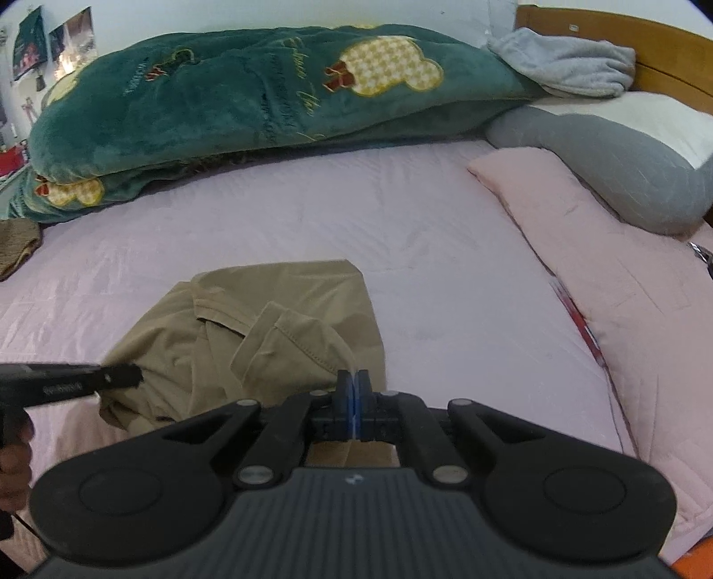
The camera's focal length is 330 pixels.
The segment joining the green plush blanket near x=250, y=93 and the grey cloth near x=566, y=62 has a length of 717mm.
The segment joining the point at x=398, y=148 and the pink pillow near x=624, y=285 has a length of 593mm.
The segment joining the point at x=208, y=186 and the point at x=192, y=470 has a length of 711mm.
